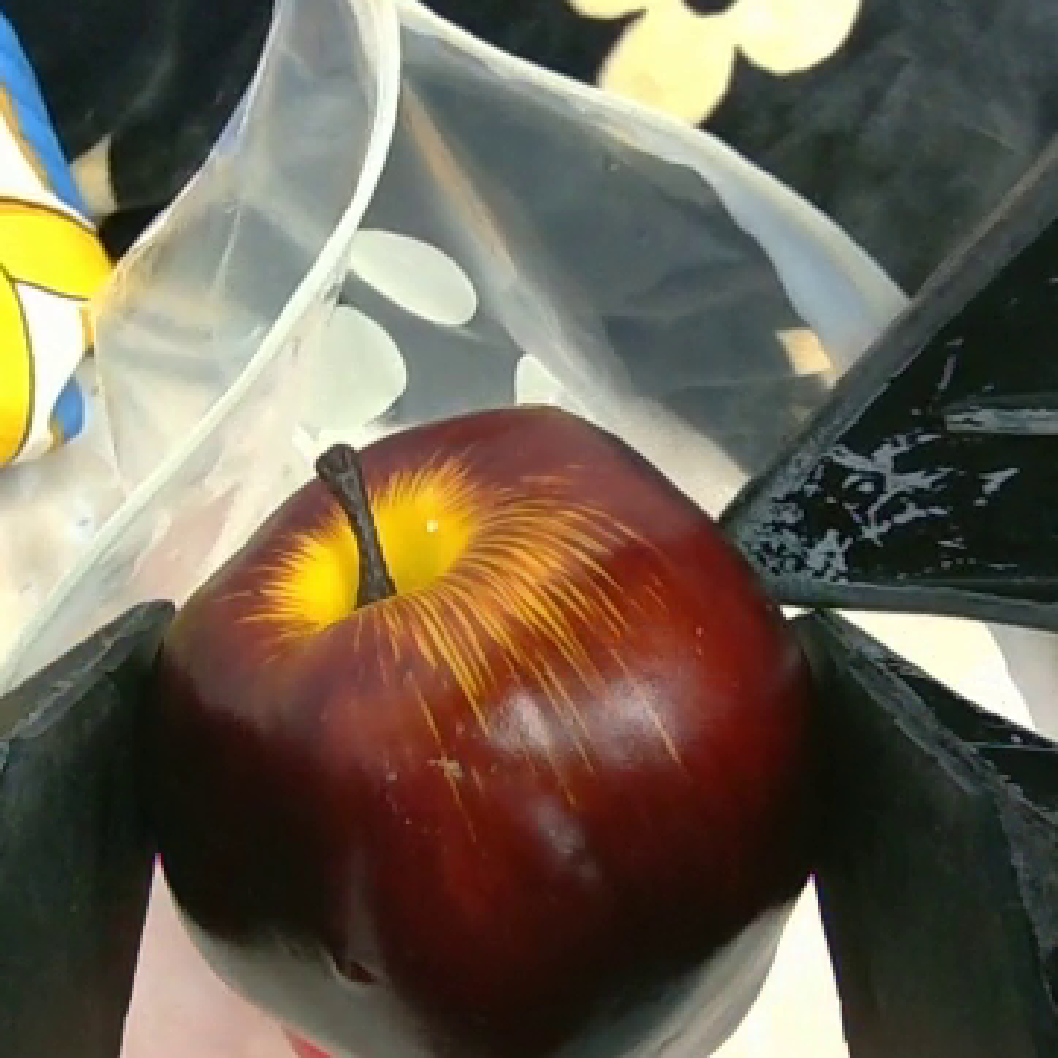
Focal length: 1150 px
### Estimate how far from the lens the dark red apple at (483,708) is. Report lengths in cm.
10.3cm

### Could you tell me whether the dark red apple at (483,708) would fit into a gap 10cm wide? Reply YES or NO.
YES

